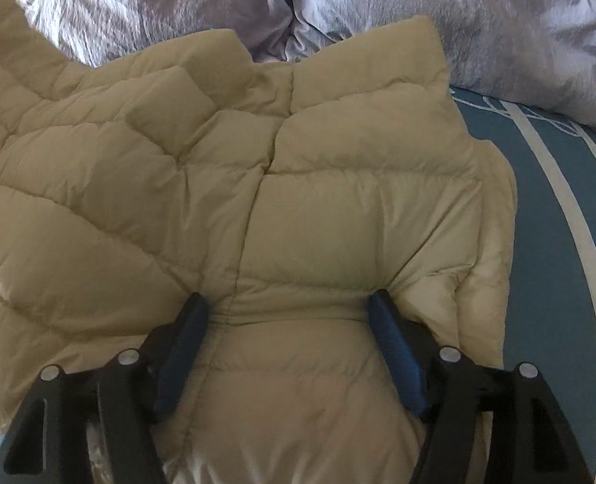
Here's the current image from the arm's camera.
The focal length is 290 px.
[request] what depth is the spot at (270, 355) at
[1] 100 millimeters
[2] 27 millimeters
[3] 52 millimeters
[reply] [1] 100 millimeters
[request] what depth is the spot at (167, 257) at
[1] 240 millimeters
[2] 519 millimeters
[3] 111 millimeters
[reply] [3] 111 millimeters
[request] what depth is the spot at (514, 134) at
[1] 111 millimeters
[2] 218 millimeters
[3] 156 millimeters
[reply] [2] 218 millimeters
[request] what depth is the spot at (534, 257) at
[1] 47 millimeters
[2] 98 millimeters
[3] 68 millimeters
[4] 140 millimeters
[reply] [4] 140 millimeters
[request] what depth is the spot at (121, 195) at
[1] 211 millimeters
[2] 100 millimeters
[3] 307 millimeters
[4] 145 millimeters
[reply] [2] 100 millimeters
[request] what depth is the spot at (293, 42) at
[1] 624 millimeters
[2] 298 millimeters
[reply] [2] 298 millimeters
